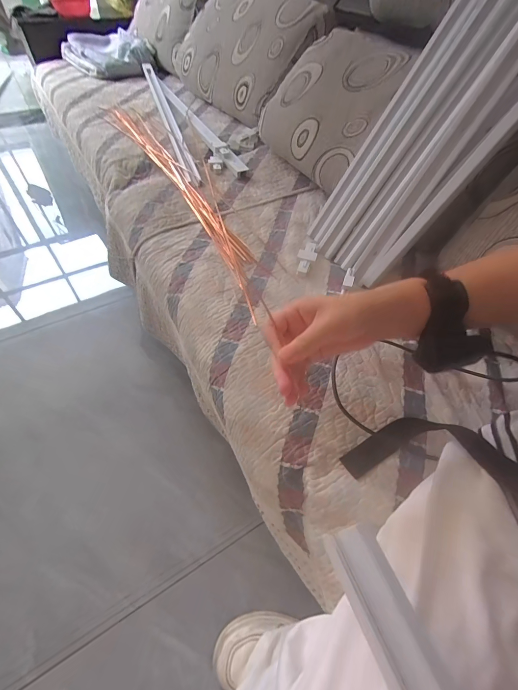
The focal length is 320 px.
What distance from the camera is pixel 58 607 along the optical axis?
562 mm

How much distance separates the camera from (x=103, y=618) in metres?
0.556

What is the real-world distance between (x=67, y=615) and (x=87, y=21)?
6.623 feet

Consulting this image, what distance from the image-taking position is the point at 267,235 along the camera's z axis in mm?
630

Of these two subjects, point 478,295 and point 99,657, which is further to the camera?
point 99,657

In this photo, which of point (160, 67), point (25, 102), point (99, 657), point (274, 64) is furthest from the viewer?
point (25, 102)

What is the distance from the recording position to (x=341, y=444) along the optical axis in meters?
0.410

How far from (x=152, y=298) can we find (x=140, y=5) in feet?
4.431

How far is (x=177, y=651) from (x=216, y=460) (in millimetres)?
323

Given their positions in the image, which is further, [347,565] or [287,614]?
[287,614]

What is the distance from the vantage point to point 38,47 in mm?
1221

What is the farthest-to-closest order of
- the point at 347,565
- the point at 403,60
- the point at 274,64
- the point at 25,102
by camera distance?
1. the point at 25,102
2. the point at 274,64
3. the point at 403,60
4. the point at 347,565

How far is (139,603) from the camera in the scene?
574 millimetres

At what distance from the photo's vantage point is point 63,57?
3.933ft

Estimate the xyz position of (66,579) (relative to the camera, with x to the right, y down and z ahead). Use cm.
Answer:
(-35.9, 43.7, 58.8)

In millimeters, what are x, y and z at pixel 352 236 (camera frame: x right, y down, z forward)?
(170, -196, 570)

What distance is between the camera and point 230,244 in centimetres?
59.8

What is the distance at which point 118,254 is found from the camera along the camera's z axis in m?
0.752

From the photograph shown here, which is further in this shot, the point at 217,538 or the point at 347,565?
the point at 217,538

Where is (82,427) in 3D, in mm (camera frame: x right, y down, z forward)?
(-425, 197, 758)

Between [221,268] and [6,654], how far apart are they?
2.432 ft

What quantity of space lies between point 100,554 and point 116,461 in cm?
17.6

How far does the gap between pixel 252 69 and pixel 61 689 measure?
1.356m
